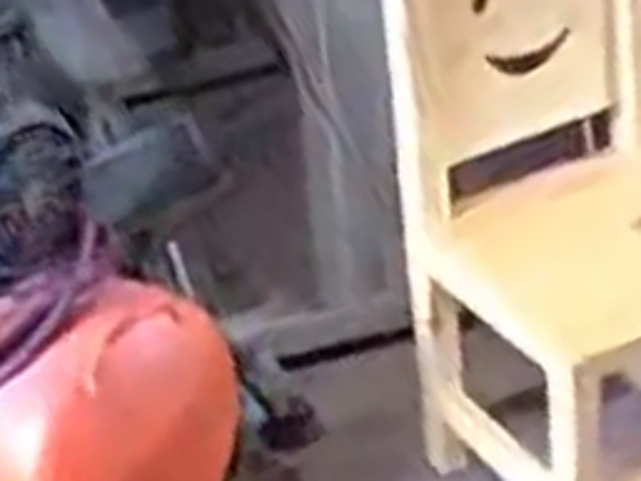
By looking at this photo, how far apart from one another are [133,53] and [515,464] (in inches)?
23.75

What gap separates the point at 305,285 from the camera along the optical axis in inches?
82.00

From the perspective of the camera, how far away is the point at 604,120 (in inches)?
71.54

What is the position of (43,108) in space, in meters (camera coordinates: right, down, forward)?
(-0.249, -0.119, 1.545)

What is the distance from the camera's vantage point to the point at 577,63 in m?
1.755

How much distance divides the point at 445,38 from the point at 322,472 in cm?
54.1

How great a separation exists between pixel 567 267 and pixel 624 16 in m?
0.287

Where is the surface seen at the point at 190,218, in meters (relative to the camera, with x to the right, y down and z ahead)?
(-0.149, -0.026, 1.968)

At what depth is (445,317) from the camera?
71.67 inches

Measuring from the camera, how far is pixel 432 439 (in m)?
1.824

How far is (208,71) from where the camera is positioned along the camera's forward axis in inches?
73.81

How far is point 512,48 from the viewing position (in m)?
1.693

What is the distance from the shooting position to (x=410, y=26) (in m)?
1.612

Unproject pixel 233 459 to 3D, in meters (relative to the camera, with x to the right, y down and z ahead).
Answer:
(-0.093, 0.235, 1.836)

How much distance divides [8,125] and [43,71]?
5.9 centimetres

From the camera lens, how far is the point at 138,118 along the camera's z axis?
6.131ft
